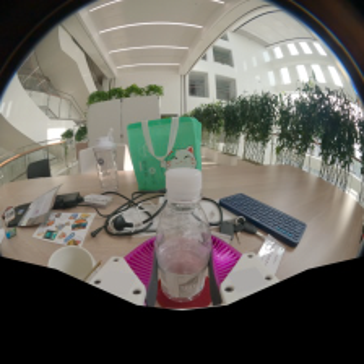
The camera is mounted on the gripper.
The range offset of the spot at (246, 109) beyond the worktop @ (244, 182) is 1.75 meters.
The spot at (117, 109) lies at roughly 2.19 meters from the camera.
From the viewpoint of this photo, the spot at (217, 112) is 3.26 meters away.
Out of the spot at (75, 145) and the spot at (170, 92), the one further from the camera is the spot at (170, 92).
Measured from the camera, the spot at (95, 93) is 1.96 meters away.
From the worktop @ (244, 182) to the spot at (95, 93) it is 2.99 meters.
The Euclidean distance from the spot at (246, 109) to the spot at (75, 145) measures 3.53 meters.
